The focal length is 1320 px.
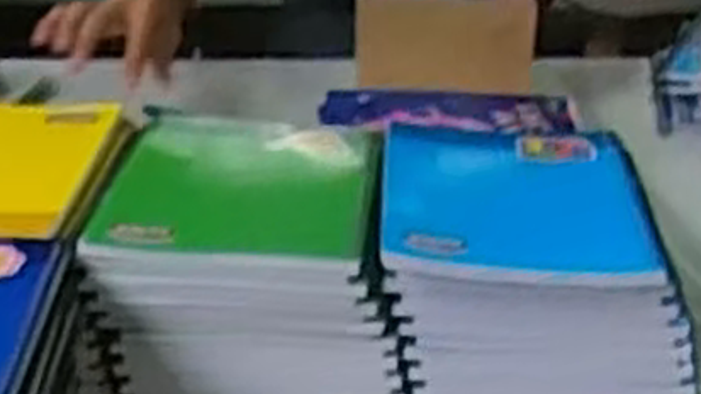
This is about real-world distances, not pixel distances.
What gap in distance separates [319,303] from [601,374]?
161mm

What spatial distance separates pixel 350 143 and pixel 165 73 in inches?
12.43

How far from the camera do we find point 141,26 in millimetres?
1075

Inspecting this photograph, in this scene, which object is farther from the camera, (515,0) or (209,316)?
(515,0)

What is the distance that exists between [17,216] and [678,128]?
665 millimetres

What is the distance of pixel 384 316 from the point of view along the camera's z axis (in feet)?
2.30

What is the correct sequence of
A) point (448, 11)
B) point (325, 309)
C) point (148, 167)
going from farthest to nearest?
point (448, 11) → point (148, 167) → point (325, 309)

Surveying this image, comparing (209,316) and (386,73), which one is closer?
(209,316)

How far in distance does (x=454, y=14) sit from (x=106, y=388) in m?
0.57

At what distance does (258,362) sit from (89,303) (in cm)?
9.5

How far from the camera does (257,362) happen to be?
712mm

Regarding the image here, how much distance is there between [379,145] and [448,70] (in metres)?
0.38

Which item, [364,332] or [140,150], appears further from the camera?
[140,150]

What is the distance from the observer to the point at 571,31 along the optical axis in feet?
8.46

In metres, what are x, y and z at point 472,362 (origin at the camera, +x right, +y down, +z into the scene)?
(0.066, 0.090, 0.714)

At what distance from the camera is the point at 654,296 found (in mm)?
692

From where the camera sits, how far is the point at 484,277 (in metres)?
0.69

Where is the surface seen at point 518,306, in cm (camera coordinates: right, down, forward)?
(9.0, 5.8, 70.1)

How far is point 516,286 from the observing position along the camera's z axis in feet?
2.28

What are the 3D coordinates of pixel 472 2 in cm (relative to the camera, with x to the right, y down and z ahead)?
(10.8, -17.2, 116.6)

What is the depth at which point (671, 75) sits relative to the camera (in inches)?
48.56

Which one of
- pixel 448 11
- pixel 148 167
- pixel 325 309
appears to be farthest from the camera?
pixel 448 11

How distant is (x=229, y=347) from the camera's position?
708 mm
